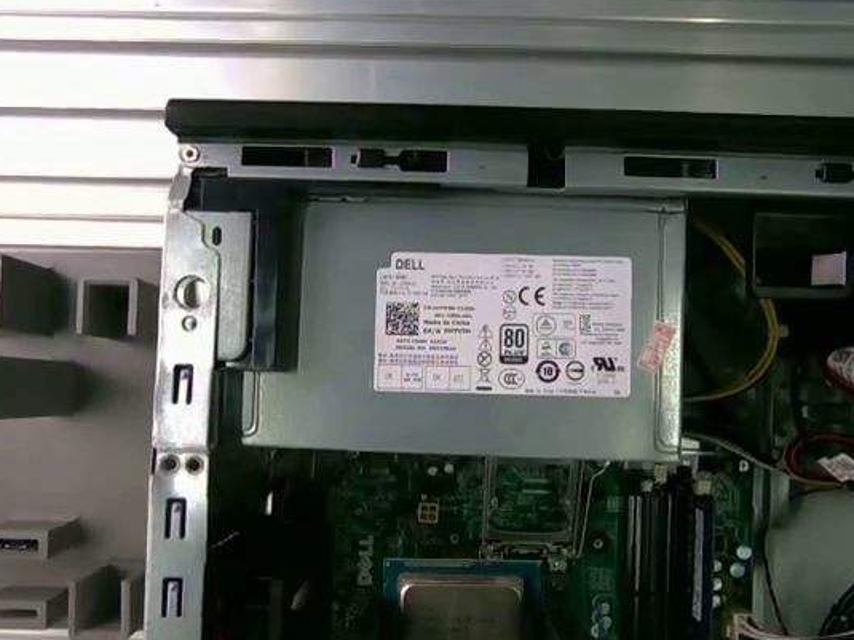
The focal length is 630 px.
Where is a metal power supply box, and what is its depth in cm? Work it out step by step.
Position in the image: (476, 323)
Edges: (298, 317), (678, 331)
Size in pixels = √((678 − 298)² + (331 − 317)²) = 380 px
Actual size ≈ 11.5 cm
Distance = focal length × actual size / size in pixels = 630 × 11.5 / 380 = 19.1 cm
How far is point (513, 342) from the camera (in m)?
0.191
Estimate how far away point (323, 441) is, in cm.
19.2
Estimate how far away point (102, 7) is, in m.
0.363
